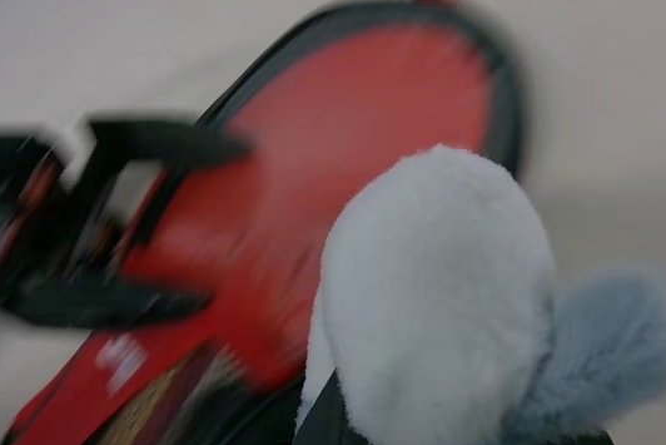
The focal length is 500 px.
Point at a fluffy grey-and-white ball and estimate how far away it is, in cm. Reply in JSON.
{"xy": [466, 316], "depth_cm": 6.0}
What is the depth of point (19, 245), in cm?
18.4
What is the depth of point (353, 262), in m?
0.066
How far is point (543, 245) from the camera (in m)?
0.067
